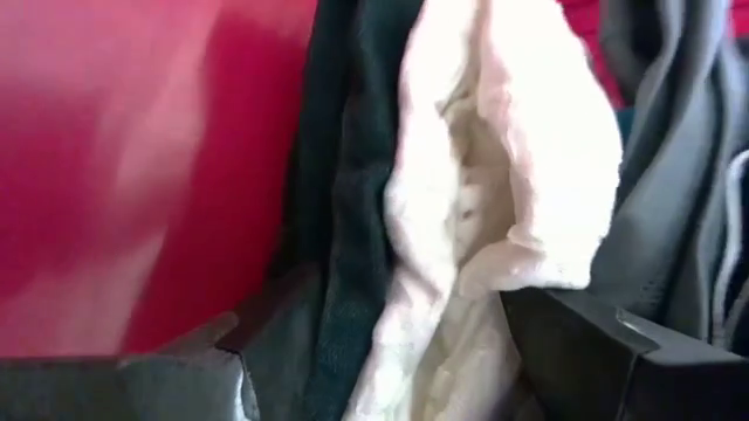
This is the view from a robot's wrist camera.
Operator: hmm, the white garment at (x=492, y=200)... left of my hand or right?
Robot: That's right.
